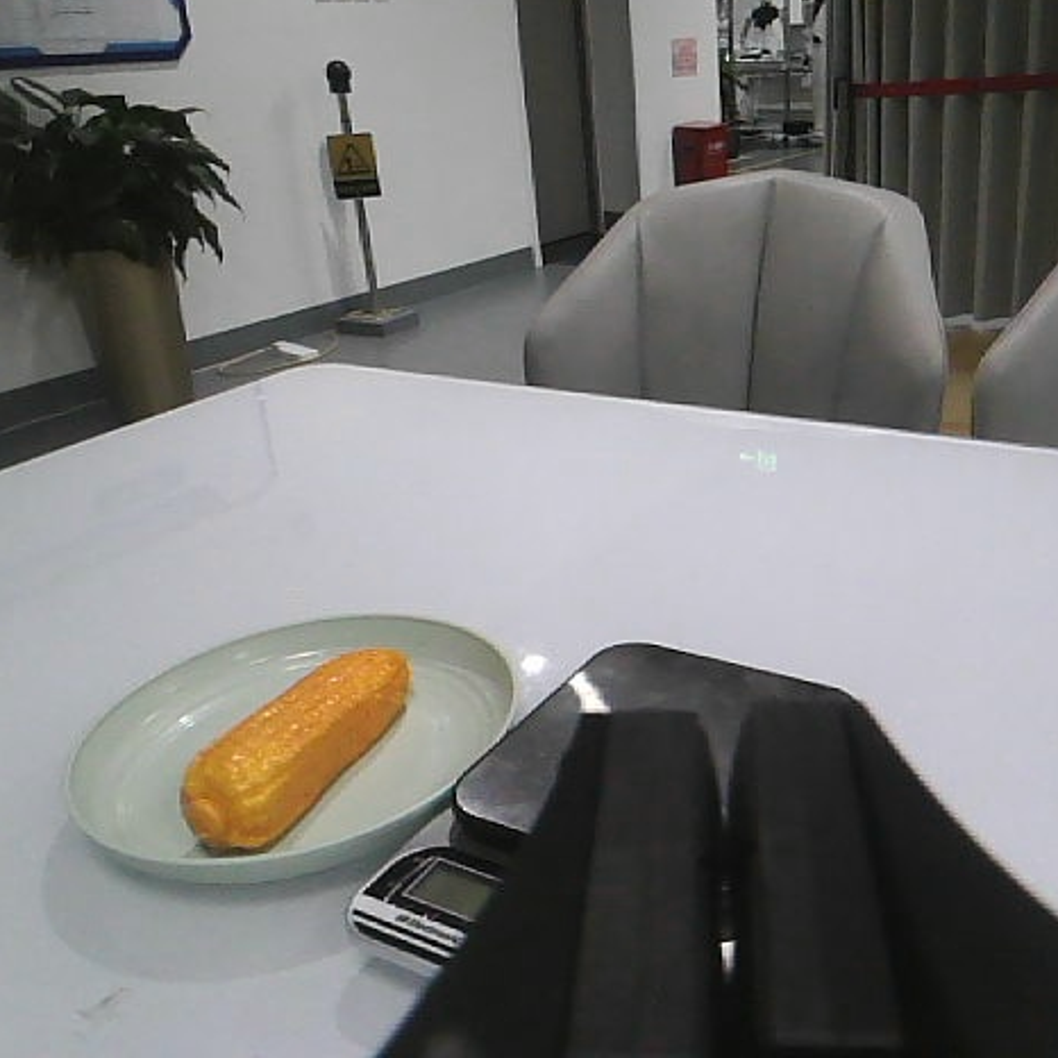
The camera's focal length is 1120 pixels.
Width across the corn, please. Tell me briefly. 4.4 cm or so.
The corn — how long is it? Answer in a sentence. I make the corn about 12.9 cm.
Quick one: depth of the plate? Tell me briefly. Roughly 52.2 cm.
